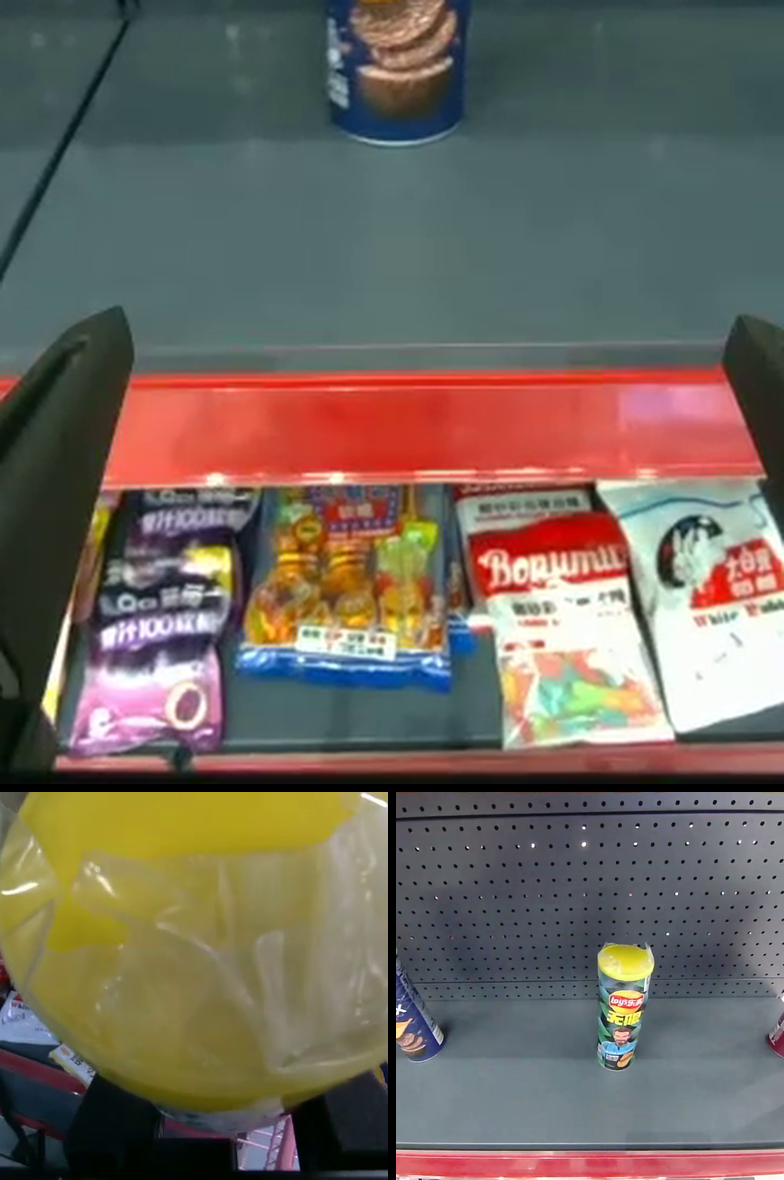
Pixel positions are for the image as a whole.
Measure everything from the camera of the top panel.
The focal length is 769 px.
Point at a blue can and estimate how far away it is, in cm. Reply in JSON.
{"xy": [396, 43], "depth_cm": 31.6}
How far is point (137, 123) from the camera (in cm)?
36.5
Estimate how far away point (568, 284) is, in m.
0.280
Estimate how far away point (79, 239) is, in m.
0.302
